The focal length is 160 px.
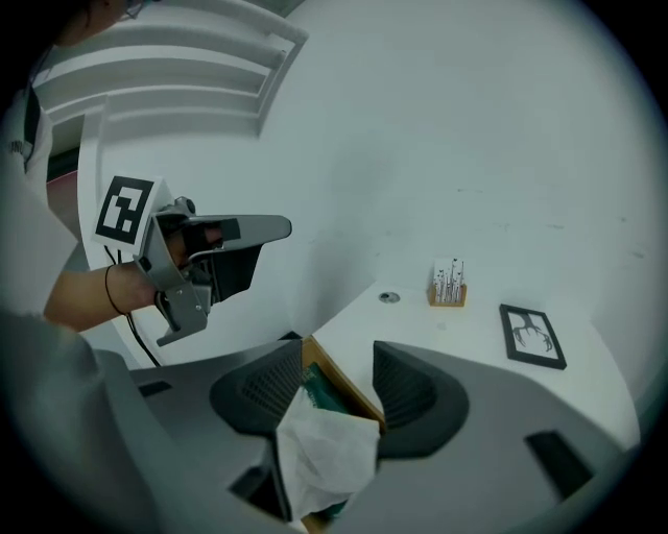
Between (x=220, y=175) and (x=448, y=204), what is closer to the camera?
(x=448, y=204)

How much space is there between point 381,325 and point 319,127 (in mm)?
748

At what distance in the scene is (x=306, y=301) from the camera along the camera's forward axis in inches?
36.78

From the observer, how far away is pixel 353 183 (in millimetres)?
519

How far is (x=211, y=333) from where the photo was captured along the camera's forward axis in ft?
2.364

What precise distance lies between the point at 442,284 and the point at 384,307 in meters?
0.179

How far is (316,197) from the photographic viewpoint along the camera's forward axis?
647 mm

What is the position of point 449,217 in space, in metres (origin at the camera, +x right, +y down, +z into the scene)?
(0.313, -0.128, 0.364)

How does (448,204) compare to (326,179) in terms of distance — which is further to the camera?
(326,179)

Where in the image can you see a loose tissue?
[323, 455]

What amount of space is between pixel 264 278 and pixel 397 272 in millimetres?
795

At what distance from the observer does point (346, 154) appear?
499 mm

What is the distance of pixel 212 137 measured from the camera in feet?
2.055

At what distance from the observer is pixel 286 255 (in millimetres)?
925

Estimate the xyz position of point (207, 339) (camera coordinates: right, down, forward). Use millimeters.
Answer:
(-723, 429, 701)

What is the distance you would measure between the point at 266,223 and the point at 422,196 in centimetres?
43.0

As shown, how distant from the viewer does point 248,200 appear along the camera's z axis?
86.4 centimetres
